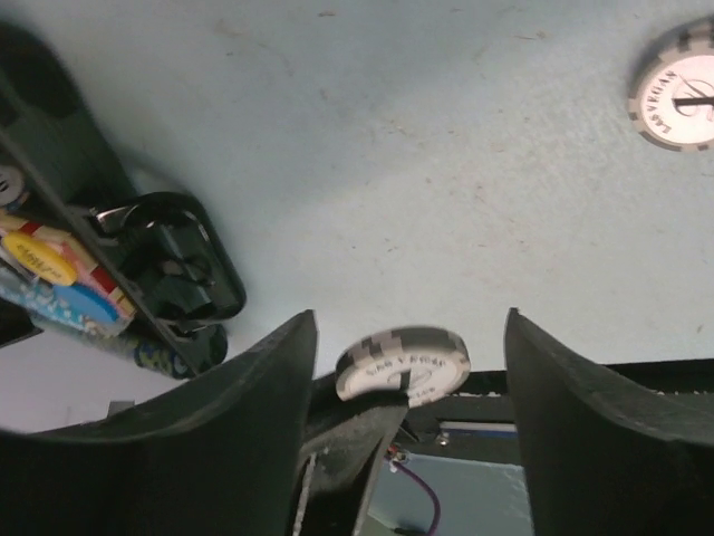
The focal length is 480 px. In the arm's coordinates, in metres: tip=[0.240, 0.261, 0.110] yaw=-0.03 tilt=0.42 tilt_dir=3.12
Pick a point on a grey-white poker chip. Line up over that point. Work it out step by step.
Grey-white poker chip: pixel (412, 360)
Going straight down, the gripper lands at: (409, 322)
Error right in the picture ≈ 0.007 m
Error up in the picture ≈ 0.006 m (measured parallel to the ground, though from here the point appears below the landing spot)
Picture right, in the arm's axes = (cos(yaw), sin(yaw)) = (cos(-0.03), sin(-0.03)) = (1.000, -0.030)
Picture up, in the arm's axes = (-sin(yaw), cos(yaw)) = (0.030, 1.000)
Move = error right × picture right + error up × picture up = 0.007 × (1.000, -0.030) + 0.006 × (0.030, 1.000) = (0.007, 0.006) m
Goal = tip + move = (0.240, 0.261) + (0.007, 0.006) = (0.247, 0.267) m
Distance to move = √(0.007² + 0.006²) = 0.009 m
Lined up to begin with (within 0.02 m)? 0.009 < 0.02, so yes
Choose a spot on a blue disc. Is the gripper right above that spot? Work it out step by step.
Blue disc: pixel (80, 296)
Going straight down, the gripper lands at: (409, 322)
Error right in the picture ≈ -0.280 m
Error up in the picture ≈ -0.169 m (measured parallel to the ground, though from here the point appears above the landing spot)
Picture right, in the arm's axes = (cos(yaw), sin(yaw)) = (cos(-0.03), sin(-0.03)) = (1.000, -0.030)
Picture up, in the arm's axes = (-sin(yaw), cos(yaw)) = (0.030, 1.000)
Move = error right × picture right + error up × picture up = -0.280 × (1.000, -0.030) + (-0.169) × (0.030, 1.000) = (-0.285, -0.161) m
Goal = tip + move = (0.240, 0.261) + (-0.285, -0.161) = (-0.045, 0.100) m
Distance to move = √((-0.285)² + (-0.161)²) = 0.327 m
Lined up (within 0.02 m)? 0.327 ≥ 0.02, so no
